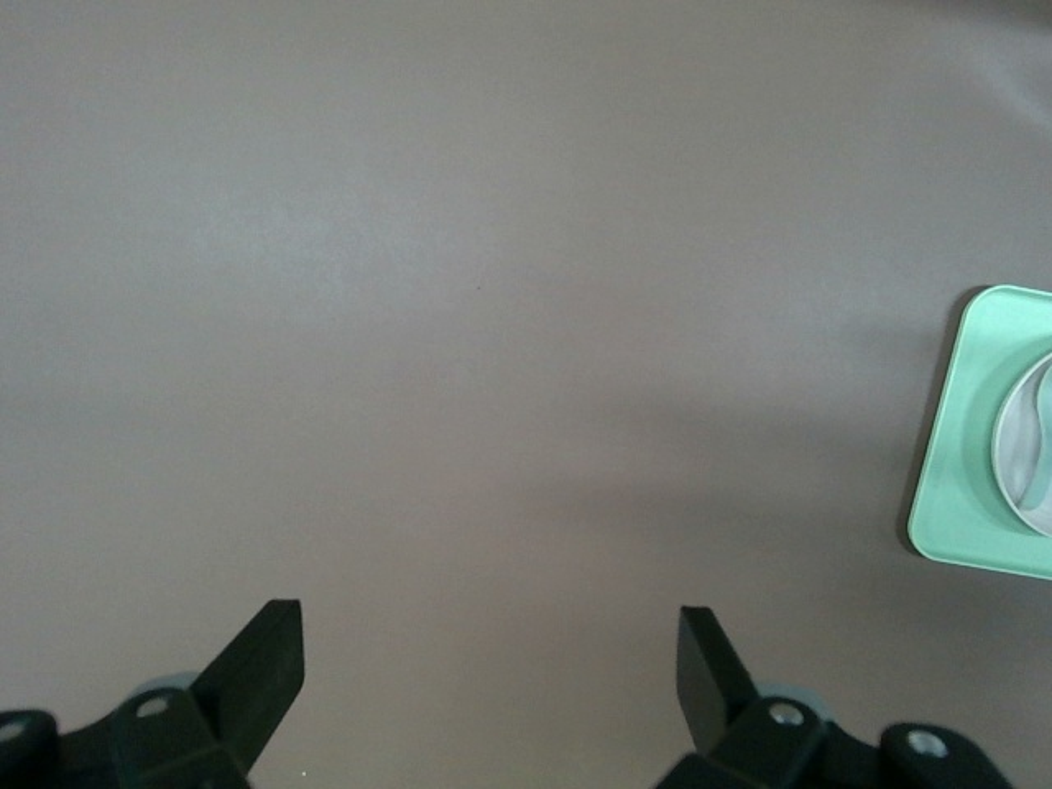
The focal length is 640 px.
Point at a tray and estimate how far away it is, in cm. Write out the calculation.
Location: (962, 521)
Endpoints: (980, 293), (980, 566)
Apparent span = 566 − 293 = 273 px
Real span ≈ 26.3 cm
Depth = focal length × real span / apparent span = 640 × 26.3 / 273 = 61.7 cm
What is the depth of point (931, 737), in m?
0.099
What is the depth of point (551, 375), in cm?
58.9
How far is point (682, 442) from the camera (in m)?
0.599
